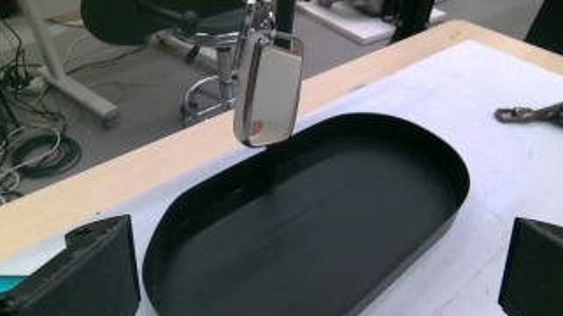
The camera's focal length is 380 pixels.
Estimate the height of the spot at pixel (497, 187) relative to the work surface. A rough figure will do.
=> approximately 0 millimeters
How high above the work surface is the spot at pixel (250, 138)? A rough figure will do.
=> approximately 107 millimeters
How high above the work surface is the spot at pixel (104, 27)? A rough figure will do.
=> approximately 177 millimeters
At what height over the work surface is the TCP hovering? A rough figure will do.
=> approximately 159 millimeters
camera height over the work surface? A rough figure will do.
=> approximately 247 millimeters
